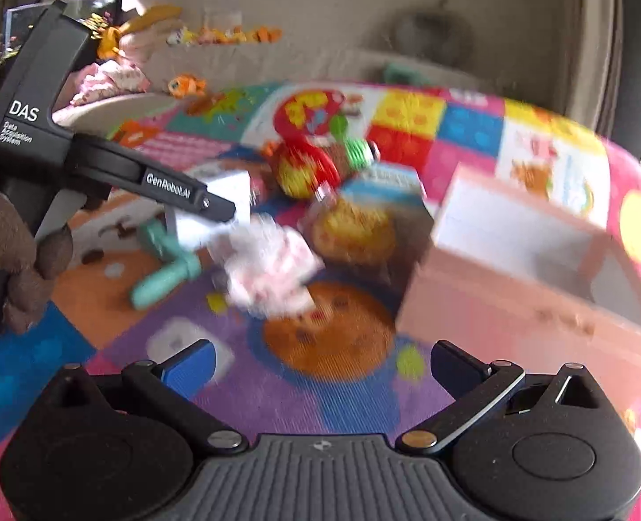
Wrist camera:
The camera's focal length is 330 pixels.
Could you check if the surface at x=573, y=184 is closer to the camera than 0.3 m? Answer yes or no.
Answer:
no
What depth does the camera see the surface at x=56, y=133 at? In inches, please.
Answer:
around 4.2 in
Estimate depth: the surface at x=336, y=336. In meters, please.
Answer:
around 0.200 m
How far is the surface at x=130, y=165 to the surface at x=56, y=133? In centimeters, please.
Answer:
around 4.3 cm
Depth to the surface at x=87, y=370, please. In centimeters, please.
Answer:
around 14.7 cm
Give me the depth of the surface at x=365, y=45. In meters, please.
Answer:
around 1.156 m
